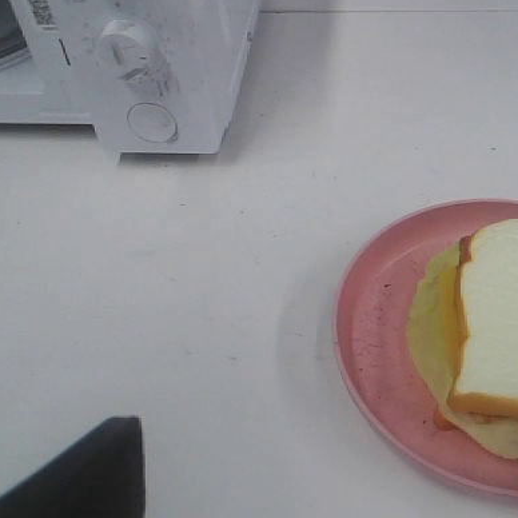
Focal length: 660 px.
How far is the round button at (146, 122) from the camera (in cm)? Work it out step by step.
True size ≈ 3.5 cm
Opposite edges: (128, 122), (175, 122)
Size in the image = 175 − 128 = 47 px
Distance = focal length × true size / size in the image = 660 × 3.5 / 47 = 49.1 cm
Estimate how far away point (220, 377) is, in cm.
41.3
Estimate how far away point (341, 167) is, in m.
0.54
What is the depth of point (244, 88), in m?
0.61
